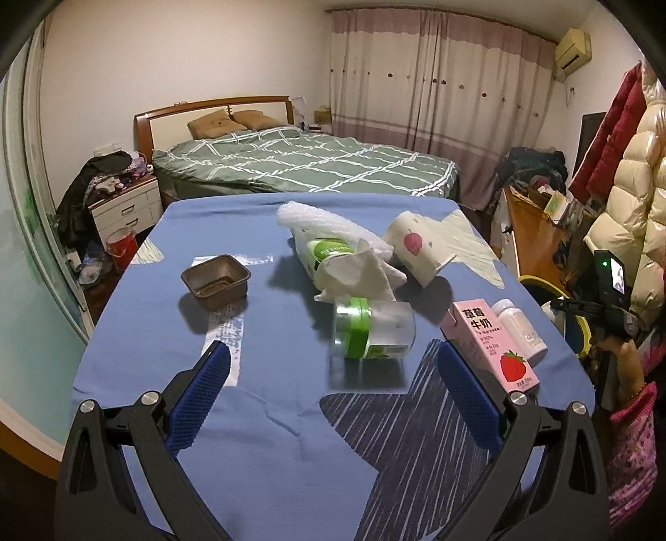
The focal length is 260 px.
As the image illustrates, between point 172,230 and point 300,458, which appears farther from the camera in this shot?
point 172,230

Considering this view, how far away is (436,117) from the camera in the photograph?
7.888 ft

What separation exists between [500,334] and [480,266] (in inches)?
7.69

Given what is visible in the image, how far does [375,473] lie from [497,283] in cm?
33.3

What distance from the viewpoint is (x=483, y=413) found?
0.07 m

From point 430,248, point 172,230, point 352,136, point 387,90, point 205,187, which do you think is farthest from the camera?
point 352,136

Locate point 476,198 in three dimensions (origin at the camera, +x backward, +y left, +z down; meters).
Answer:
(-2.584, -1.739, -0.894)

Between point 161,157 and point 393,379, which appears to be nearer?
point 393,379

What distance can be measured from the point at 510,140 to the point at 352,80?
211.2cm

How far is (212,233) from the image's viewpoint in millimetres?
388

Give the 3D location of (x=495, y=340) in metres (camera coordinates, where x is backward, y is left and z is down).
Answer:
(-0.205, -0.161, 0.064)

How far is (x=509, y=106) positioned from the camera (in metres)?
1.85

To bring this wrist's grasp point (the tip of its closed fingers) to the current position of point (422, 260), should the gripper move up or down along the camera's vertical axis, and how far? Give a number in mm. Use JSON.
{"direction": "up", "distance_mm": 50}

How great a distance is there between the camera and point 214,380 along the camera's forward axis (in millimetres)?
92

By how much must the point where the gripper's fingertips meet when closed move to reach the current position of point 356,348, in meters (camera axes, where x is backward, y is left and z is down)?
(-0.082, -0.023, 0.029)

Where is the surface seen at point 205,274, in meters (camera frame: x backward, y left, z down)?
(-0.290, 0.155, 0.000)

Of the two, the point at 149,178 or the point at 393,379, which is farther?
the point at 149,178

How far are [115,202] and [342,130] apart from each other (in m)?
2.88

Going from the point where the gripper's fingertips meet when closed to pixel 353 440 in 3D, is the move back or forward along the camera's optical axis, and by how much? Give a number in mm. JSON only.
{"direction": "forward", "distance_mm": 39}

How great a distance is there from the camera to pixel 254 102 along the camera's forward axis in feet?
7.37

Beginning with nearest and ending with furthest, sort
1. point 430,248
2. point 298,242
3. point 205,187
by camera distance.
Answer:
point 430,248, point 298,242, point 205,187

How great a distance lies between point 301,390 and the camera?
0.667ft

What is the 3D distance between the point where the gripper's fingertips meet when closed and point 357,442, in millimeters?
106

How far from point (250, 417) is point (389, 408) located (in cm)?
11.6

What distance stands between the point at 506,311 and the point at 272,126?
2.69 meters

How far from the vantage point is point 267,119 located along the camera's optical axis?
7.537 ft

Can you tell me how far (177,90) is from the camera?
1.54 metres
